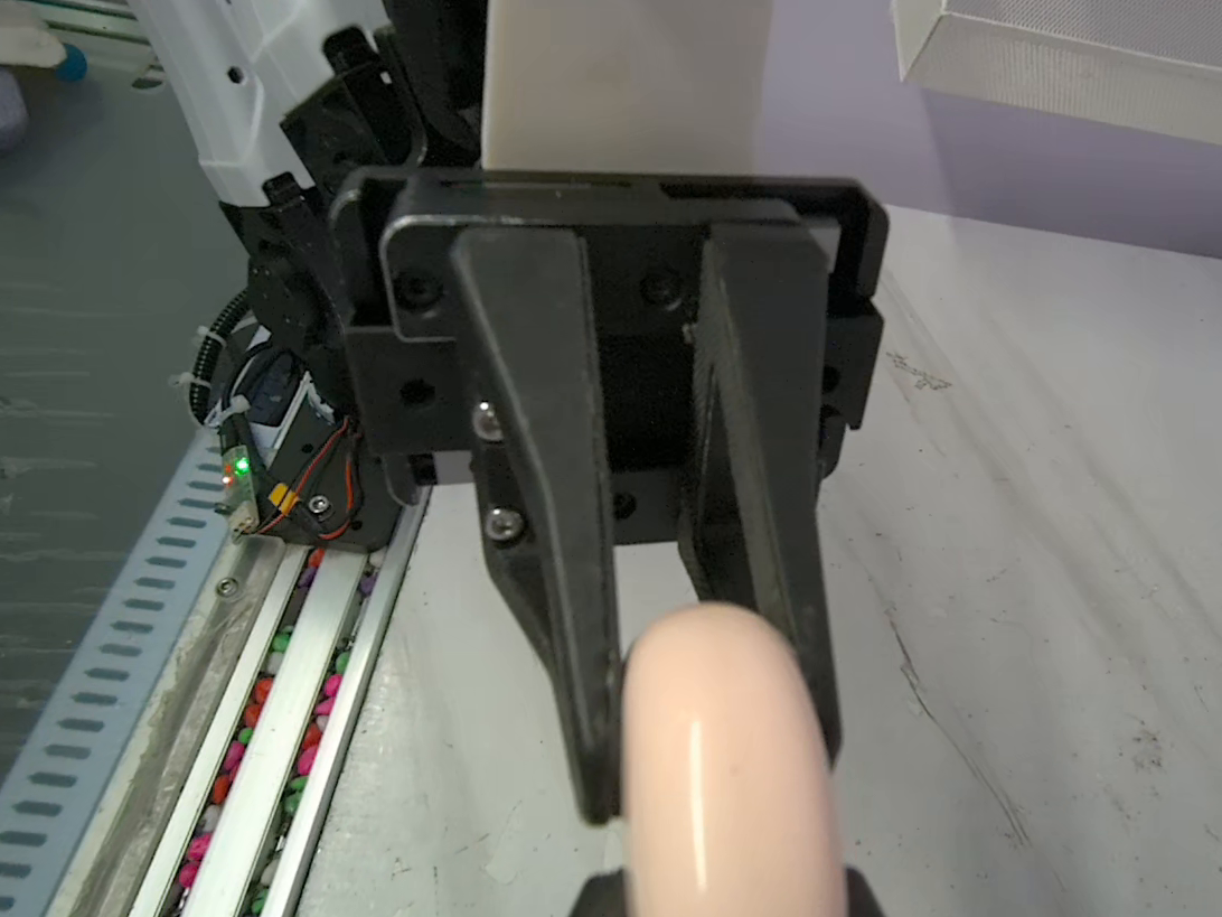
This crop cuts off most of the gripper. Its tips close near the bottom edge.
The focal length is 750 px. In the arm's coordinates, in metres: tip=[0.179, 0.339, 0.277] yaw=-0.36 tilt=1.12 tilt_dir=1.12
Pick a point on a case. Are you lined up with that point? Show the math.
Case: pixel (730, 759)
Going straight down, the gripper lands at: (720, 915)
Offset right in the picture: about -0.005 m
Offset up in the picture: about 0.008 m
Picture right, in the arm's axes = (cos(yaw), sin(yaw)) = (cos(-0.36), sin(-0.36)) = (0.936, -0.352)
Picture up, in the arm's axes = (-sin(yaw), cos(yaw)) = (0.352, 0.936)
Move = offset right * picture right + offset up * picture up = -0.005 * (0.936, -0.352) + 0.008 * (0.352, 0.936) = (-0.002, 0.009) m
New position = tip + move = (0.179, 0.339) + (-0.002, 0.009) = (0.177, 0.348) m
Distance to move = sqrt((-0.002)^2 + 0.009^2) = 0.009 m
Lined up (within 0.02 m)? 0.009 < 0.02, so yes
